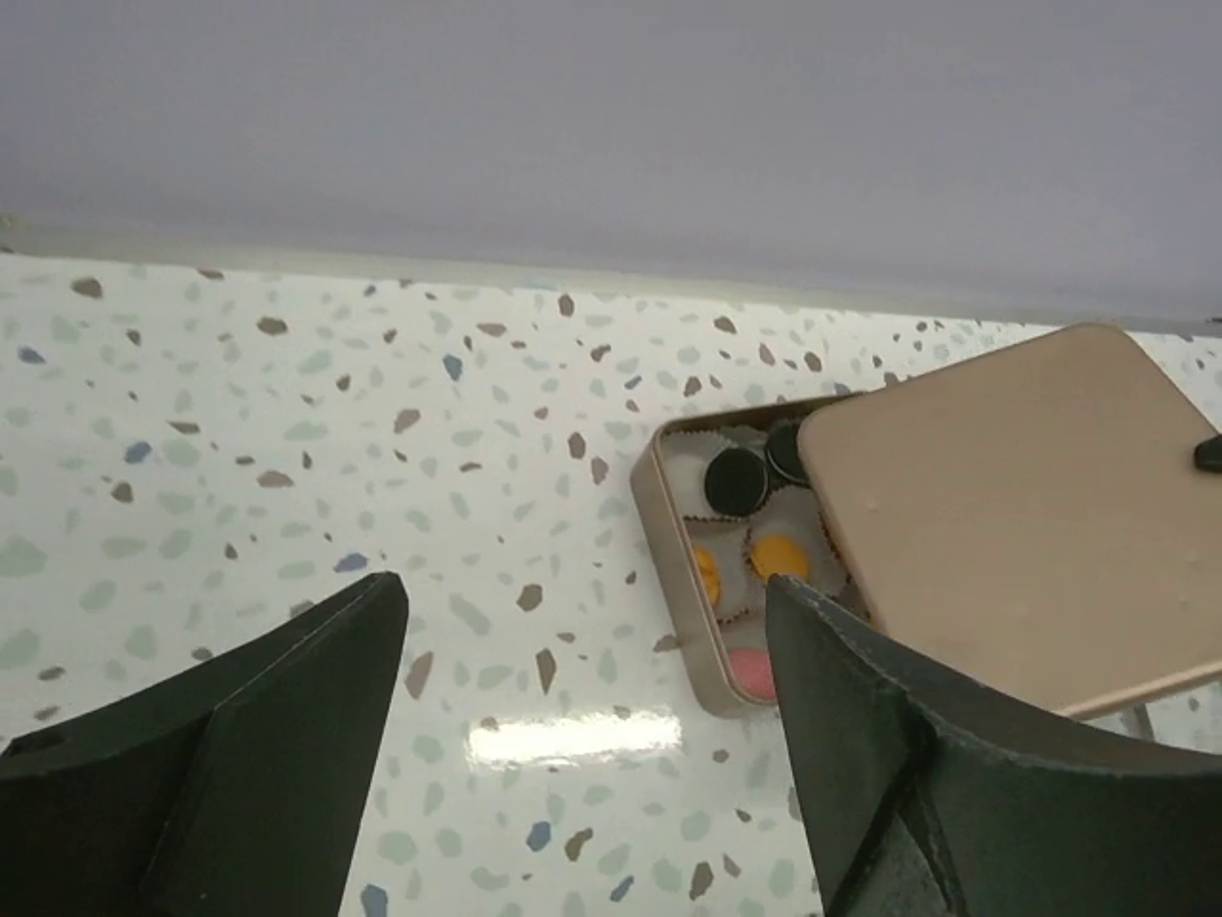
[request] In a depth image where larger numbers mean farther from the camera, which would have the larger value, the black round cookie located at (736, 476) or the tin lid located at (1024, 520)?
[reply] The black round cookie.
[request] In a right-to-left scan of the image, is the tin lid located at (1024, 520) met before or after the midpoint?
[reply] Before.
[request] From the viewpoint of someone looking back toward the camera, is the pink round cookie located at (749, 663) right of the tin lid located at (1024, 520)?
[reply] Yes.
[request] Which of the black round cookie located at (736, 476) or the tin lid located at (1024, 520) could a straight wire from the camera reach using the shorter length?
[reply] The tin lid.
